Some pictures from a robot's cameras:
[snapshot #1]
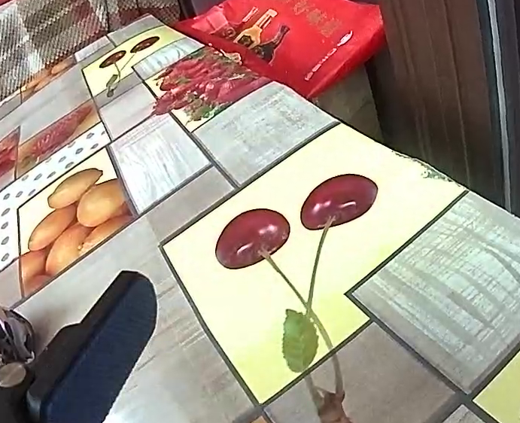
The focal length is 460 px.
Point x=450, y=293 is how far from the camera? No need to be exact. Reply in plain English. I'd estimate 16 cm.
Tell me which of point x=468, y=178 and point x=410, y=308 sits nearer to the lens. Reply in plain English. Point x=410, y=308 is closest.
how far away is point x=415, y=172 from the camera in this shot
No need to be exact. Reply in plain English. About 22 cm.
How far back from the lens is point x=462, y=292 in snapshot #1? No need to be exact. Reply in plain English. It's about 16 cm away.
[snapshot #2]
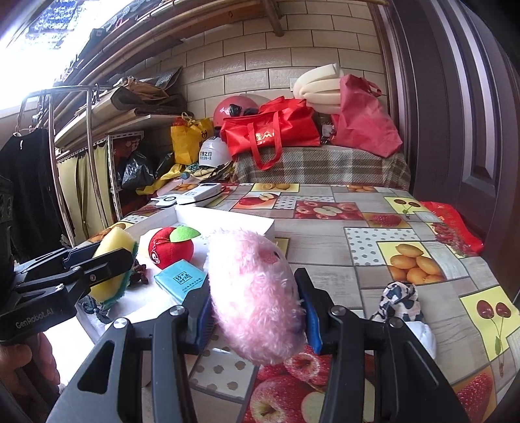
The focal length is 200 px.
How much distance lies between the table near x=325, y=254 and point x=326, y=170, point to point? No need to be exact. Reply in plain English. Best guess: 53 cm.
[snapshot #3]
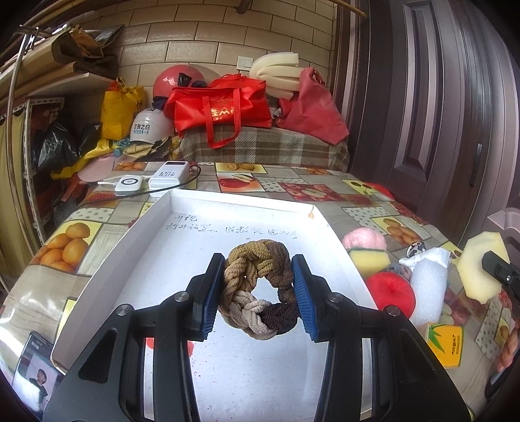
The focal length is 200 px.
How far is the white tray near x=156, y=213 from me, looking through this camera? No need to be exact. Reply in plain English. The camera is 26 cm from the white tray near x=156, y=213.
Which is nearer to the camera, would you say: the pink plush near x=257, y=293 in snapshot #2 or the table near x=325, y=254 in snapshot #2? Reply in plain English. The pink plush is in front.
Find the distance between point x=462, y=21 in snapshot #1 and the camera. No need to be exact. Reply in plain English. I'd estimate 29 cm.
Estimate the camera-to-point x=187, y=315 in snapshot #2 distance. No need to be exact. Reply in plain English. Maybe 8 cm.
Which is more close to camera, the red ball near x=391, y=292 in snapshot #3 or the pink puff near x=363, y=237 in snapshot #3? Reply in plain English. The red ball is closest.
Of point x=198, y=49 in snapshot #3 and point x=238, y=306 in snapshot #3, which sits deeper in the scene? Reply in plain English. That's point x=198, y=49 in snapshot #3.
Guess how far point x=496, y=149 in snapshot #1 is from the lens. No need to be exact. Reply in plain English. Close to 35 cm.
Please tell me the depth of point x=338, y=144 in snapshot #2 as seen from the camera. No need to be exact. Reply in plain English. It's roughly 75 cm from the lens.
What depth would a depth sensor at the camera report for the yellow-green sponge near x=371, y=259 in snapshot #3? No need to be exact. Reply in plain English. It's roughly 21 cm from the lens.
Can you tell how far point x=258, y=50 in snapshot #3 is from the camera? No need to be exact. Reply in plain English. 84 cm, roughly.
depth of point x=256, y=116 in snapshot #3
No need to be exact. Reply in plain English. About 73 cm from the camera.
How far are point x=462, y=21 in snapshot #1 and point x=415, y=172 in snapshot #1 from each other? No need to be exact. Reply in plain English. Roughly 16 cm.
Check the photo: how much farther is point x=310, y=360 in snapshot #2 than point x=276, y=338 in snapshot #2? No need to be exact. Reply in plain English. Around 7 cm, I think.
